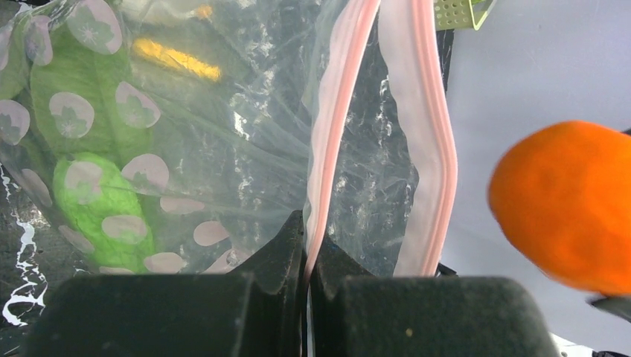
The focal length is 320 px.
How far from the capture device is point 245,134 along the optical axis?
39.0cm

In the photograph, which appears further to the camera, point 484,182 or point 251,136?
point 484,182

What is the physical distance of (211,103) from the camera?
35.5cm

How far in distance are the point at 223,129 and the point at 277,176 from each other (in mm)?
97

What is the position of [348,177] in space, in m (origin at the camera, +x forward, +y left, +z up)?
(0.536, -0.065, 0.007)

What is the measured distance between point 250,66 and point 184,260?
236mm

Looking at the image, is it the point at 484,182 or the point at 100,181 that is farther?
the point at 484,182

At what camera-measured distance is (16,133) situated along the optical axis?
9.41 inches

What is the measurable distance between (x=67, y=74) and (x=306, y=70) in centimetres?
26.8

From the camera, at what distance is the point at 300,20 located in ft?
1.359

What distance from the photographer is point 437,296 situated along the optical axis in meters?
0.032

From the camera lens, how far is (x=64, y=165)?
0.842ft

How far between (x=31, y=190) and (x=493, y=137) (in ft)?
2.580

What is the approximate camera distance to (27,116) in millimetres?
240

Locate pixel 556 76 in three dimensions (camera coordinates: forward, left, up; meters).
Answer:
(0.621, -0.482, 0.206)

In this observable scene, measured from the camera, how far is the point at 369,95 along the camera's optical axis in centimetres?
53.3

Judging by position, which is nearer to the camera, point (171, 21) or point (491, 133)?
point (171, 21)
